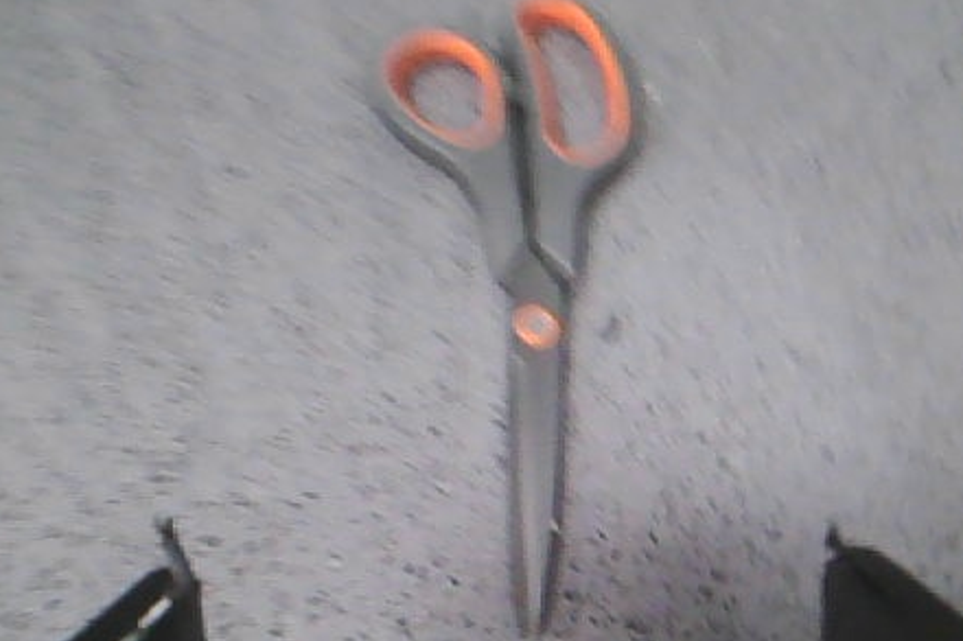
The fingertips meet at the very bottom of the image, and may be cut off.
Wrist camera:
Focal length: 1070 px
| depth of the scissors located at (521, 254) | 29.9 cm |
